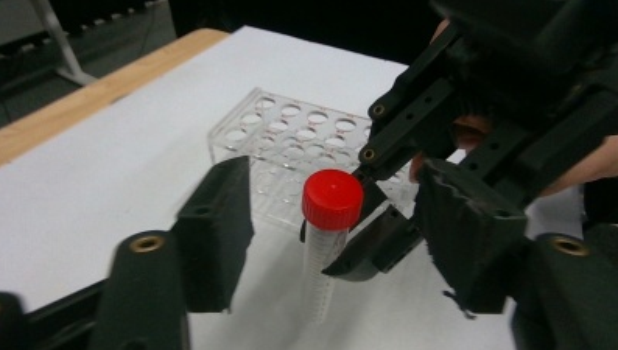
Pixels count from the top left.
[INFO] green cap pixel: Not in frame.
[INFO] sensor-to-red cap distance: 11.4 cm.
